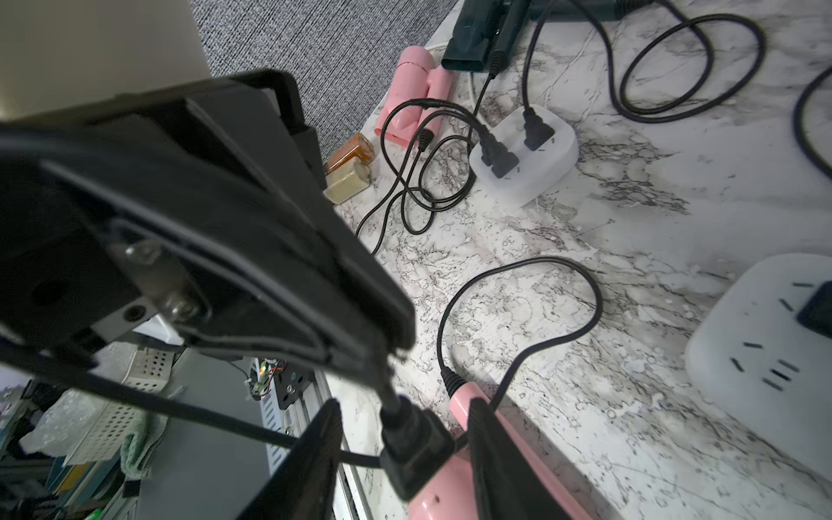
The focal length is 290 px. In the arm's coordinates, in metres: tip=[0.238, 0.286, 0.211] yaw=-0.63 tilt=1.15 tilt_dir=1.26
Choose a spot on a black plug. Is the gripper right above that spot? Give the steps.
Black plug: pixel (538, 131)
Where the gripper would land: (550, 443)
Offset right in the image ~ 0.065 m (measured parallel to the ground, though from here the point appears left of the landing spot)
Offset up in the image ~ 0.257 m
Image right, in the arm's axes = (cos(yaw), sin(yaw)) = (cos(-0.63), sin(-0.63)) = (0.808, -0.589)
Image up, in the arm's axes = (-sin(yaw), cos(yaw)) = (0.589, 0.808)
Move = offset right * image right + offset up * image up = 0.065 * (0.808, -0.589) + 0.257 * (0.589, 0.808) = (0.204, 0.169) m
Goal = tip + move = (0.238, 0.286) + (0.204, 0.169) = (0.442, 0.455) m
Distance to move = sqrt(0.204**2 + 0.169**2) = 0.265 m
Lined up (within 0.02 m)? 0.265 >= 0.02, so no
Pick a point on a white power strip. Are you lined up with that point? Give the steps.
White power strip: pixel (746, 367)
Where the gripper would land: (550, 443)
Offset right in the image ~ 0.123 m
Offset up in the image ~ 0.033 m
Image right, in the arm's axes = (cos(yaw), sin(yaw)) = (cos(-0.63), sin(-0.63)) = (0.808, -0.589)
Image up, in the arm's axes = (-sin(yaw), cos(yaw)) = (0.589, 0.808)
Move = offset right * image right + offset up * image up = 0.123 * (0.808, -0.589) + 0.033 * (0.589, 0.808) = (0.119, -0.046) m
Goal = tip + move = (0.238, 0.286) + (0.119, -0.046) = (0.357, 0.240) m
Distance to move = sqrt(0.119**2 + (-0.046)**2) = 0.128 m
Lined up (within 0.02 m)? 0.128 >= 0.02, so no
